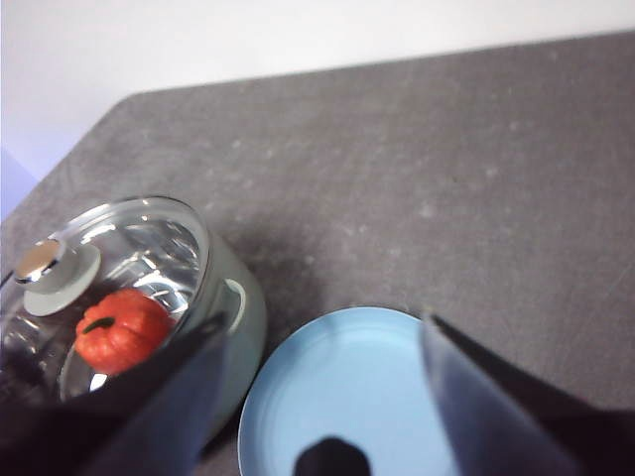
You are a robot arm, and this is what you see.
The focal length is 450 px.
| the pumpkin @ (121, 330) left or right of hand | left |
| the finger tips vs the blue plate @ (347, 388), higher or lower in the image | higher |
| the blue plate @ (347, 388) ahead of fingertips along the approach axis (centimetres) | 20.7 |
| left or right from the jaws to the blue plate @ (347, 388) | right |
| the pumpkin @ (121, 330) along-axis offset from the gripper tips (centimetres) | 21.9 |
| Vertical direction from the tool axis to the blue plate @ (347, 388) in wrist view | down |
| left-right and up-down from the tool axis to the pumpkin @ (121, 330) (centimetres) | 17.6 left, 14.5 down |
